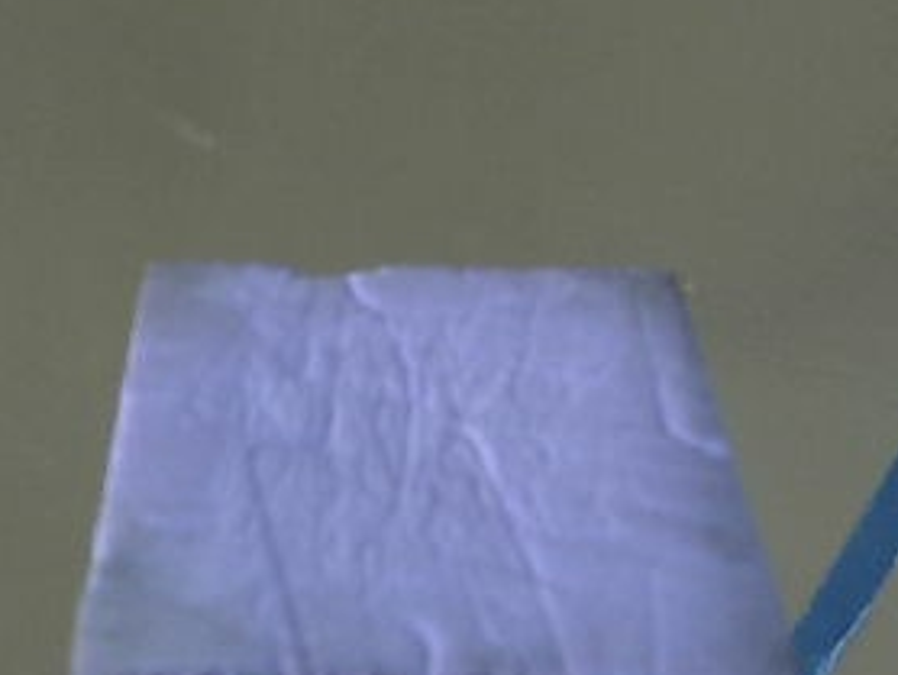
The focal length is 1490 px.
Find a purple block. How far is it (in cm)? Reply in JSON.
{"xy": [440, 666], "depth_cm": 11.6}
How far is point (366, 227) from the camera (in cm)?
23.1
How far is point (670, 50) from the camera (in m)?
0.219
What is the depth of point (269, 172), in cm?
22.8
